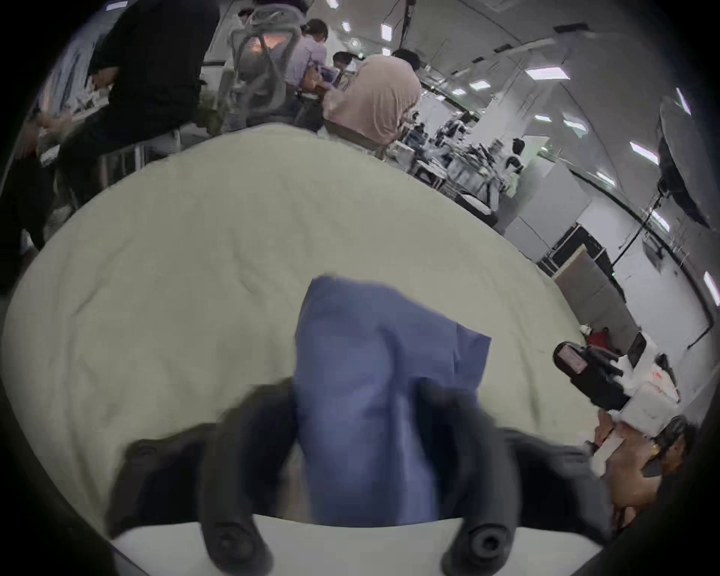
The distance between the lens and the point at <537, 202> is 235.2 cm.
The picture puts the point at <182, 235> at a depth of 19.5 cm.
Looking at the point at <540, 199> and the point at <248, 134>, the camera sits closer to the point at <248, 134>.
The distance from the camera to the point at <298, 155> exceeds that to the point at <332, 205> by 12.8 cm.
